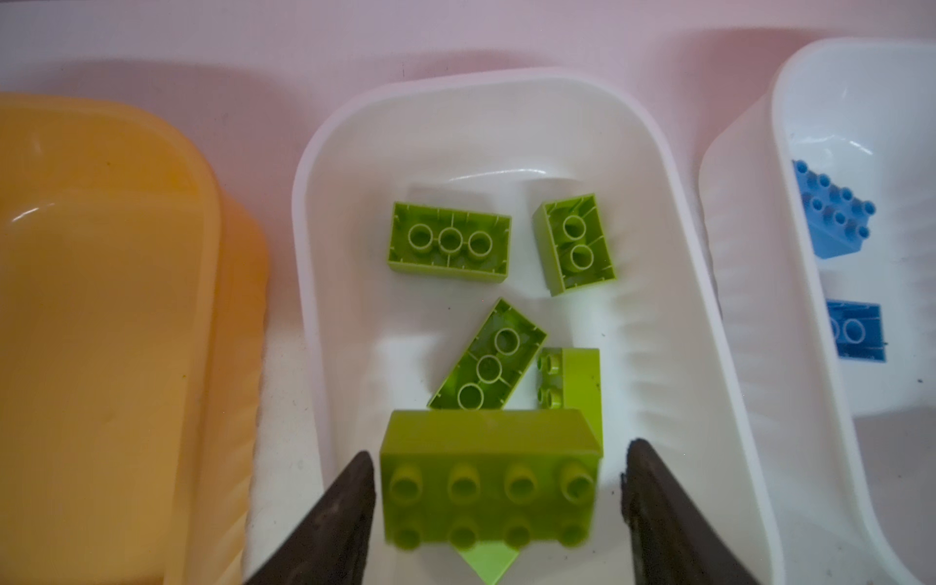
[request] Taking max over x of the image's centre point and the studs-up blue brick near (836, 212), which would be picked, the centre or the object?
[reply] The object
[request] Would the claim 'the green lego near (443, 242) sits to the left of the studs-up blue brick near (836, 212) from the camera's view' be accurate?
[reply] Yes
